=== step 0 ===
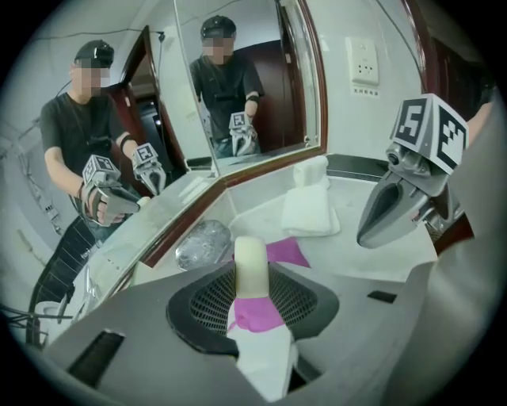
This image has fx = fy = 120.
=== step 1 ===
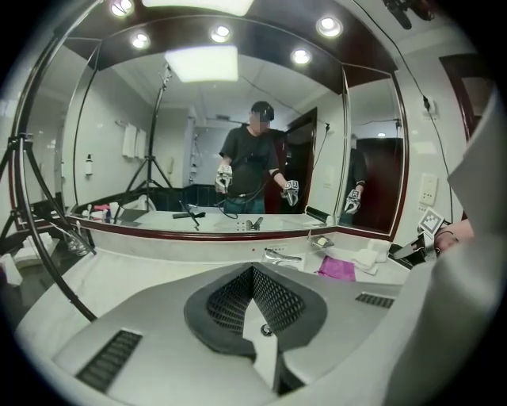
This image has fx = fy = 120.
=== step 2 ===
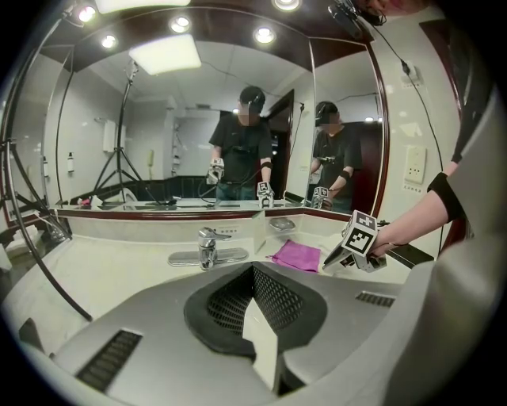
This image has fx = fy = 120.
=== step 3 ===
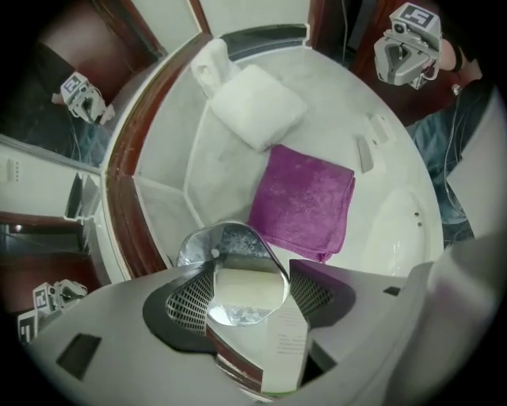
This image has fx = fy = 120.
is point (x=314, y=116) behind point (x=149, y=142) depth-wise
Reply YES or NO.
YES
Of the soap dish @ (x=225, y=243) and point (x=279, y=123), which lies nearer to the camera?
The soap dish @ (x=225, y=243)
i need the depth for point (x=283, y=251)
17.1cm
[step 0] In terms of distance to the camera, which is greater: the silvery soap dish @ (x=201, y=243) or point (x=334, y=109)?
Point (x=334, y=109)
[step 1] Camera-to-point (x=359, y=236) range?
50.4cm
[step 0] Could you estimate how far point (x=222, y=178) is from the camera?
28.0cm
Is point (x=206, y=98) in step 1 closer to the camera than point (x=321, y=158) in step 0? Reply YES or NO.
NO
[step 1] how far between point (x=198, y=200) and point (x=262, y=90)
221.7cm
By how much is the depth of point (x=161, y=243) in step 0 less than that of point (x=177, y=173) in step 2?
194.9cm
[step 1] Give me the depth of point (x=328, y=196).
94.5cm
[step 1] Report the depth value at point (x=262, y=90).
107.2cm
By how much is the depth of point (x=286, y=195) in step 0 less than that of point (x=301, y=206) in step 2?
24.3cm
